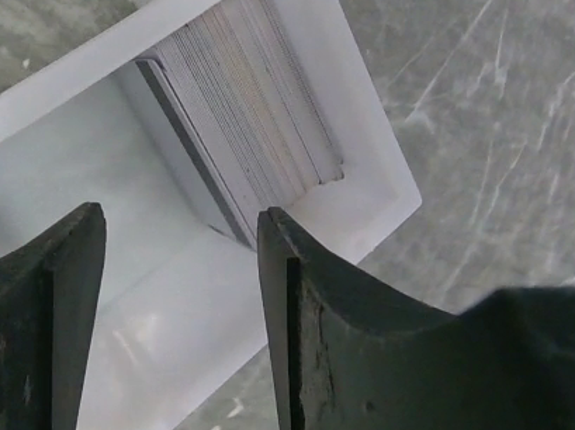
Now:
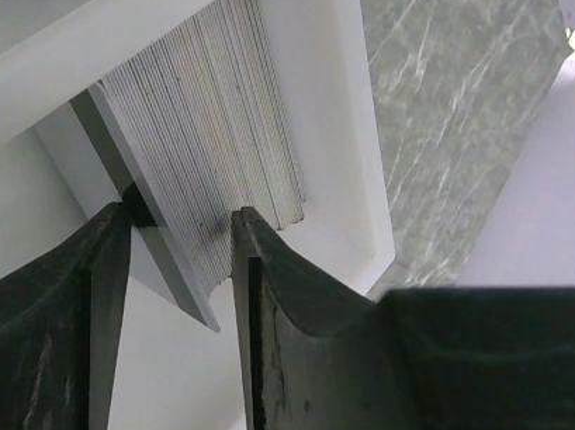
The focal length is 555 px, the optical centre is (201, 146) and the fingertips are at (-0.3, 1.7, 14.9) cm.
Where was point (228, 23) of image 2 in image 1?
[253, 25]
